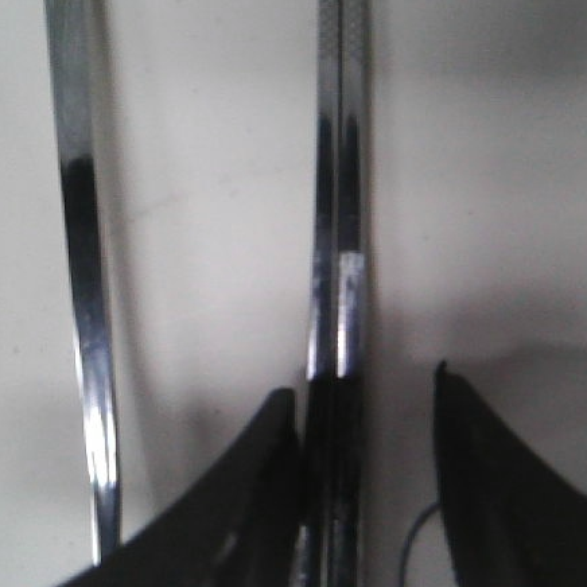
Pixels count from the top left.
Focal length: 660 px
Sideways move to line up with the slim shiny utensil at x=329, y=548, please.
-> 0.8cm to the left
